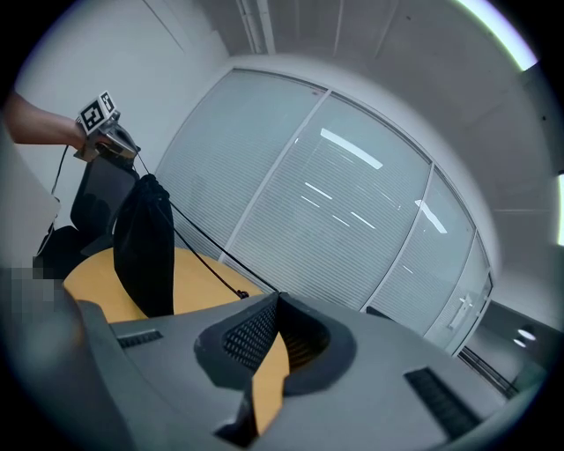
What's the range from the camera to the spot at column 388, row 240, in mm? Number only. 776
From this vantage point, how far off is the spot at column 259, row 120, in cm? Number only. 83.8
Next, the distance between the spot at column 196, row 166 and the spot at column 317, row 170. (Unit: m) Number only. 0.927
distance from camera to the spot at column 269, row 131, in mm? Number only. 836
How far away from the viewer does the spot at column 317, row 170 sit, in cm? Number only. 81.3
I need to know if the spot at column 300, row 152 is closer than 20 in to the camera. No
